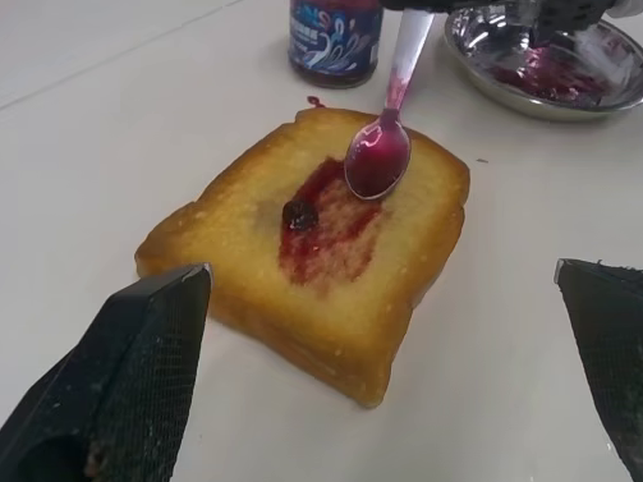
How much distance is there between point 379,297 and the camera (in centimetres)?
19.2

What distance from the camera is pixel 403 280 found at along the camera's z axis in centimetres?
19.8

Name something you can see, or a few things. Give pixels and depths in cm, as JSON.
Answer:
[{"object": "jam-smeared steel dish", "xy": [551, 60], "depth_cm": 34.6}, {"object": "spoon", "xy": [385, 143], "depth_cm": 21.2}]

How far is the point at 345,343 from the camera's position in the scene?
179mm

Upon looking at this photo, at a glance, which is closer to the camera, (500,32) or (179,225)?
(179,225)

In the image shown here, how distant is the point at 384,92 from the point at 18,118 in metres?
0.207

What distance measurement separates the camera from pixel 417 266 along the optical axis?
203 mm

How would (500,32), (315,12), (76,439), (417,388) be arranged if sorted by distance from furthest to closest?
(500,32), (315,12), (417,388), (76,439)

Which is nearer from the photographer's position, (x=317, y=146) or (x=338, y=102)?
(x=317, y=146)

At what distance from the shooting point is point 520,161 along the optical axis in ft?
0.922

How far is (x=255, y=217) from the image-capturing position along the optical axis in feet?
0.709

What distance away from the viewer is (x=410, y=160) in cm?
24.4

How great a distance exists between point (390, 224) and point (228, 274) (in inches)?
2.79

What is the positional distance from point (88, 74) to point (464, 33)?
9.59 inches

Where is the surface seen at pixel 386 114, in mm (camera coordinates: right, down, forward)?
(28, -54, 214)

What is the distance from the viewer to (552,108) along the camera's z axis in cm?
28.4

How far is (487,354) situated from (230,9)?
300 millimetres

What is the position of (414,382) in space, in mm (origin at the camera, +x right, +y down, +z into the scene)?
(36, 55, 193)
